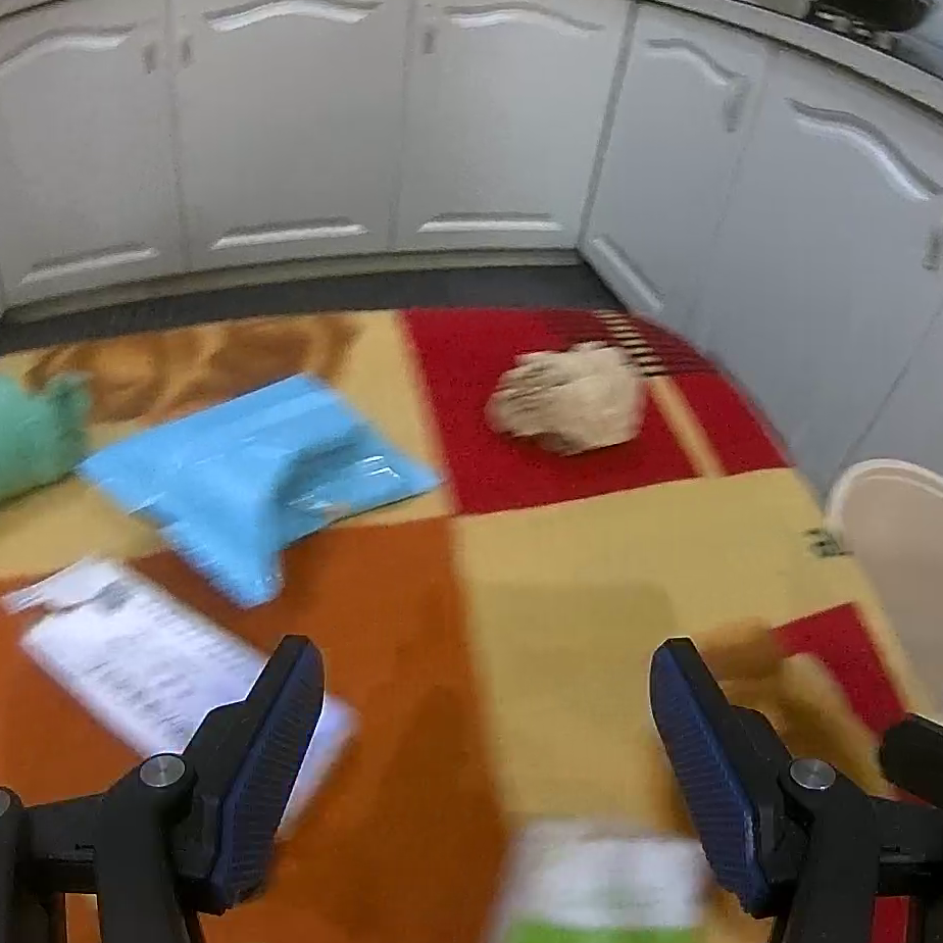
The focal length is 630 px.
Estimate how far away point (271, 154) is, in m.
1.06
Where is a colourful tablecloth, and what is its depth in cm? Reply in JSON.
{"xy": [546, 547], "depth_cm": 25.0}
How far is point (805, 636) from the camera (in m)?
0.24
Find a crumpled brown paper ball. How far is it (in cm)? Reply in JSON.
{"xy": [572, 399], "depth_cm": 26.4}
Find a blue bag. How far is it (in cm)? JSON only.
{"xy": [265, 470], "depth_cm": 19.4}
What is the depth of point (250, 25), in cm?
83.5
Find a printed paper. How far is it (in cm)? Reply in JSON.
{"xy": [168, 659], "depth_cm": 17.4}
